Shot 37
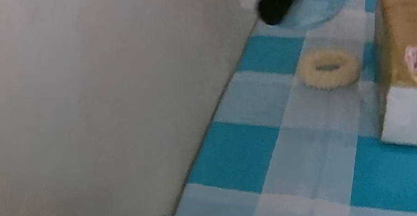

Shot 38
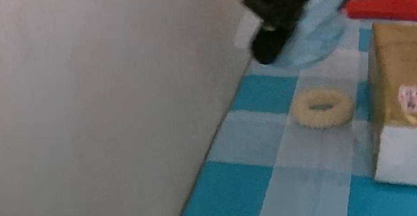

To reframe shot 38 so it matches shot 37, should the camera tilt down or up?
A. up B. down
B.
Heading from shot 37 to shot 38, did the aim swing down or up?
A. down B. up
B.
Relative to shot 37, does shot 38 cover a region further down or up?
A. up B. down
A.
